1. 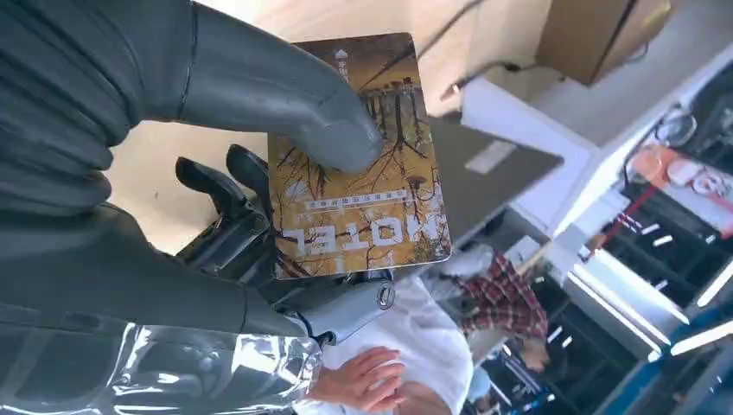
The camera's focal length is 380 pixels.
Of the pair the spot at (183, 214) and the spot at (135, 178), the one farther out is the spot at (183, 214).
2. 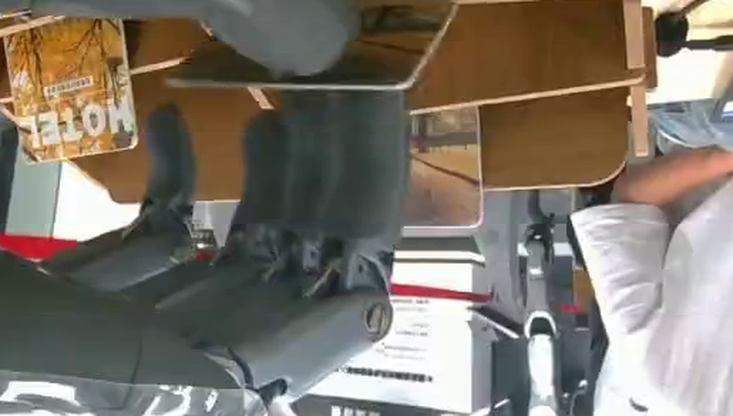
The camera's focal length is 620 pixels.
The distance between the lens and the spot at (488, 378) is 232.2in.
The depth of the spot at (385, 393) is 236.2in.
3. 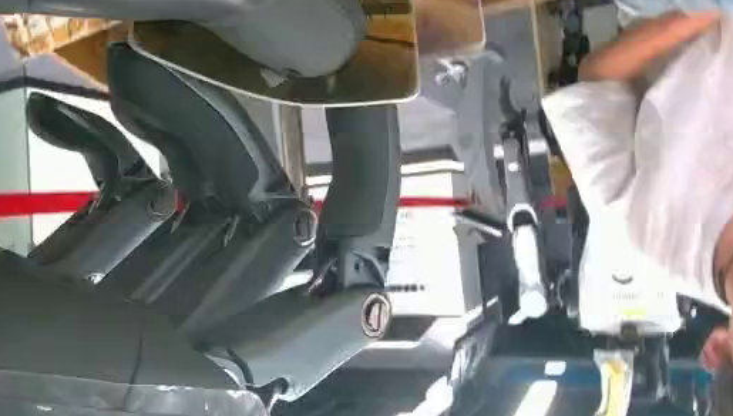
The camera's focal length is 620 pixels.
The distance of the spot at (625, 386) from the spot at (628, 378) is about 1.1in.
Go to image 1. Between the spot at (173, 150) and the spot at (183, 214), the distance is 3.7in.
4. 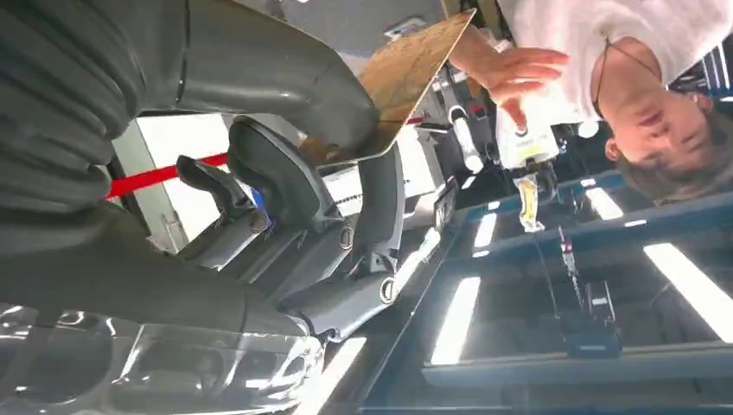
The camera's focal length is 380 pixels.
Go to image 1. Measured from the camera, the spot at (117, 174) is 14.0in away.
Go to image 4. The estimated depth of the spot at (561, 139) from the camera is 75.8in.
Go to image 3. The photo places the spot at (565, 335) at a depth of 236.1in.
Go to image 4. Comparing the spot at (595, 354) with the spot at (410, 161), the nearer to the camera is the spot at (595, 354).
